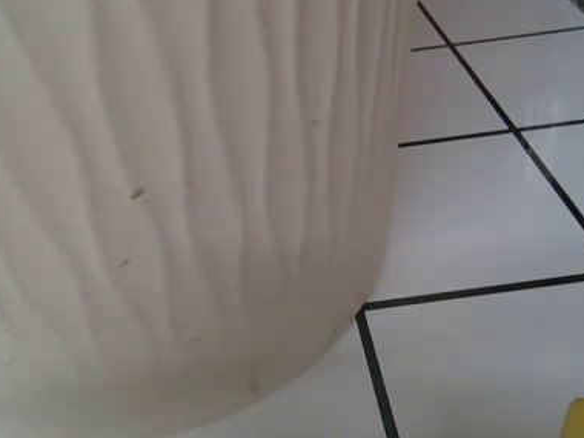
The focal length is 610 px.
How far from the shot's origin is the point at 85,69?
0.350ft

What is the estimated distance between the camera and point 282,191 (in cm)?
15.1

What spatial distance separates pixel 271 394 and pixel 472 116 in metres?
0.19

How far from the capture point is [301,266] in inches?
6.93

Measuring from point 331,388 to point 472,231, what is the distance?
0.10m

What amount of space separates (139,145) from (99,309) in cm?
4.9

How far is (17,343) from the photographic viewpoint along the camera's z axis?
0.15 meters

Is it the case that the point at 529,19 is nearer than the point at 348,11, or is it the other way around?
the point at 348,11

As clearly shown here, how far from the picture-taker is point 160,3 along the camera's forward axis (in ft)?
0.34

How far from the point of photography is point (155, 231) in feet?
0.46

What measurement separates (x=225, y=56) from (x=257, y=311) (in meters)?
0.09

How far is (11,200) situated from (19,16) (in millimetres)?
39

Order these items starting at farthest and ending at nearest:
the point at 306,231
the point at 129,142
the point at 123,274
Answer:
the point at 306,231, the point at 123,274, the point at 129,142

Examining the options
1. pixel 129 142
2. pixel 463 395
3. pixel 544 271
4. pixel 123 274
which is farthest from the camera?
pixel 544 271

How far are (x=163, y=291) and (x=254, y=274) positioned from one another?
25 mm

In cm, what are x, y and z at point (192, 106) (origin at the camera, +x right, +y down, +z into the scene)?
(-2.0, -2.3, 12.1)

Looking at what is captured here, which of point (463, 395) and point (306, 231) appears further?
point (463, 395)

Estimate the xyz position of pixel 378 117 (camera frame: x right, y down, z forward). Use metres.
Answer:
(0.023, -0.028, 0.168)

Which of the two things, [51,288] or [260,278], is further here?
[260,278]

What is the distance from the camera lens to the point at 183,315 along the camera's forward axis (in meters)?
0.17

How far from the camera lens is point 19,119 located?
108mm

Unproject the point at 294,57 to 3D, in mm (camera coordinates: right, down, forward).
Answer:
(0, -34, 126)

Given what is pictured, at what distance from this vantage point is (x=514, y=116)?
0.32 m
